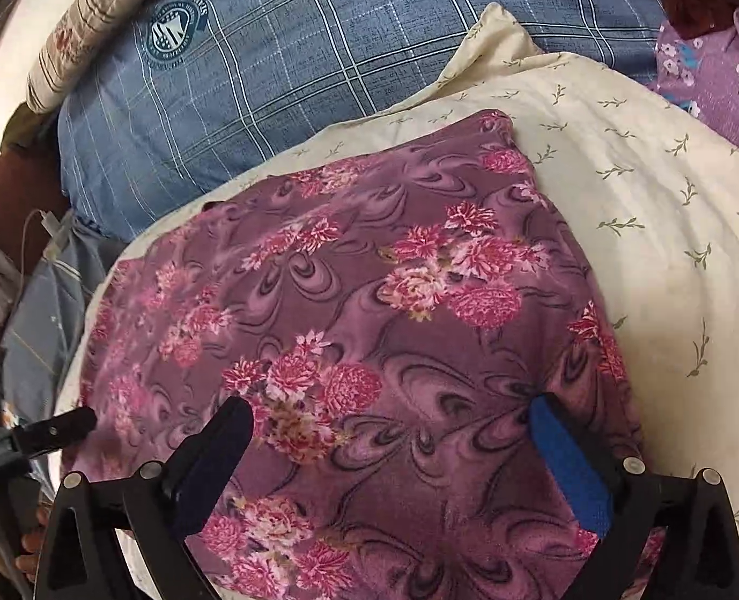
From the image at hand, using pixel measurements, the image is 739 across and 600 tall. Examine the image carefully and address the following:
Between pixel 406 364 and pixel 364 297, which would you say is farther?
pixel 364 297

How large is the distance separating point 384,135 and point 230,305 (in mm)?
209

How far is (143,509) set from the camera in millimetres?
49

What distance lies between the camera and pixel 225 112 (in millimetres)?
376

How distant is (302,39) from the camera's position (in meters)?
0.312

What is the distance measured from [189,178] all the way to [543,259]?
1.667 feet

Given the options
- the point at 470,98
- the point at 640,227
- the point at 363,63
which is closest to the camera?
the point at 640,227

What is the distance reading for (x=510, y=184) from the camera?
0.449ft

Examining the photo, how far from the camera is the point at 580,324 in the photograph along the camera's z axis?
0.320 feet

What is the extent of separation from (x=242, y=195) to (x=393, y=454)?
23.0cm

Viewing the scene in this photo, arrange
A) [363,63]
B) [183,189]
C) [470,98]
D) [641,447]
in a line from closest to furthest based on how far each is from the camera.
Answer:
[641,447] < [470,98] < [363,63] < [183,189]

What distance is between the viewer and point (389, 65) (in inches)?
12.16

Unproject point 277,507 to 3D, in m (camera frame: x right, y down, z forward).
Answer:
(-0.036, 0.078, 0.104)

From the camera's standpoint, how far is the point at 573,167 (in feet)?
0.524

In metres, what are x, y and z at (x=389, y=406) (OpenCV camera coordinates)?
(0.007, 0.037, 0.110)

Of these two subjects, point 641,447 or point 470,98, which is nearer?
point 641,447

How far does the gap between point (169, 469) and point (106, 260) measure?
0.656 m

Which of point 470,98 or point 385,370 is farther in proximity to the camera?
point 470,98

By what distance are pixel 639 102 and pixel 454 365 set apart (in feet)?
0.835

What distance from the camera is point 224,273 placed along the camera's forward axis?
187 mm

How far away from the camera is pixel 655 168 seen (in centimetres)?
13.0

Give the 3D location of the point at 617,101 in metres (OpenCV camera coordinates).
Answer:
(0.193, -0.159, 0.170)
